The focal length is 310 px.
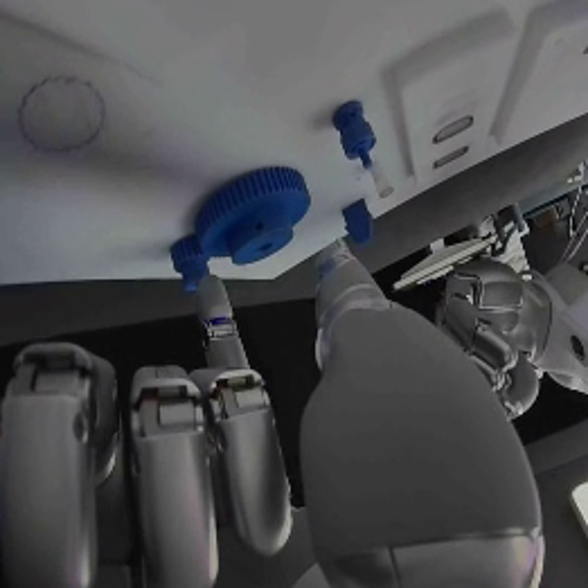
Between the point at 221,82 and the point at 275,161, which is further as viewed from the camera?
the point at 275,161

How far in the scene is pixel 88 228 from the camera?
109mm

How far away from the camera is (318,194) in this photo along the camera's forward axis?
181 millimetres

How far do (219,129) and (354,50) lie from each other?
5.0cm

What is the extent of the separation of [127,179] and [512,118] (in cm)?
20.7

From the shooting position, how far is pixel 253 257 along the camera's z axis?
6.51 inches

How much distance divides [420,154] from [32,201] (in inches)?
7.12

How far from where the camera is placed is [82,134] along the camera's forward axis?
7.0 centimetres

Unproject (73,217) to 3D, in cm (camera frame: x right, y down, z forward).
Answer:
(-8.4, -2.6, 9.8)

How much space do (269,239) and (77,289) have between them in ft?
0.416

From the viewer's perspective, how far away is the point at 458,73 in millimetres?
100

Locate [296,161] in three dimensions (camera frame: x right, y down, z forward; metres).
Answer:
(0.001, -0.050, 0.138)

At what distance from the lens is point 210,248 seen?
153 mm

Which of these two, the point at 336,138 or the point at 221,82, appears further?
the point at 336,138

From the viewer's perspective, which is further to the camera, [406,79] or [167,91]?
[406,79]

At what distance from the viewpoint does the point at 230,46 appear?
0.230ft

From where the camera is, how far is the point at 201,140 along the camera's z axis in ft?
0.327

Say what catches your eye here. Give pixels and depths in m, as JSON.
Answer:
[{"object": "gear wheel", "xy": [253, 210], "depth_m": 0.139}]
